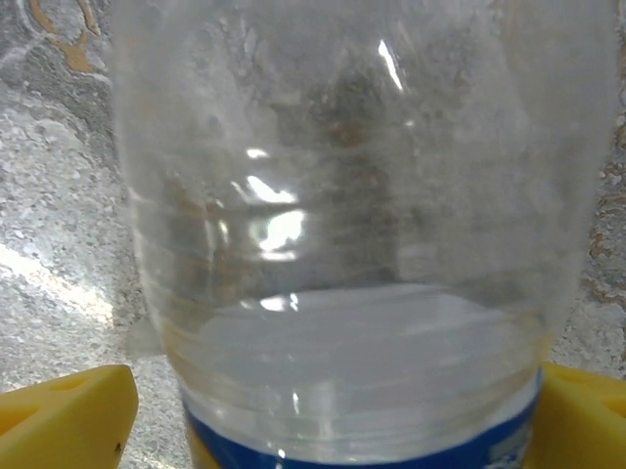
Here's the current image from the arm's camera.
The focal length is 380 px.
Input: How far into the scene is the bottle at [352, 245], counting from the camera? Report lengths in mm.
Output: approximately 97 mm
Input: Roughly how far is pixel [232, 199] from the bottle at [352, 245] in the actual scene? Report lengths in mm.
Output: approximately 32 mm
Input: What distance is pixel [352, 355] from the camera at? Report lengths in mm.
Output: approximately 95 mm
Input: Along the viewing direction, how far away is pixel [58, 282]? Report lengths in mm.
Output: approximately 97 mm
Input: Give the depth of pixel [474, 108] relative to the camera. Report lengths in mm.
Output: approximately 88 mm
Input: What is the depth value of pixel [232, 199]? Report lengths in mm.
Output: approximately 92 mm
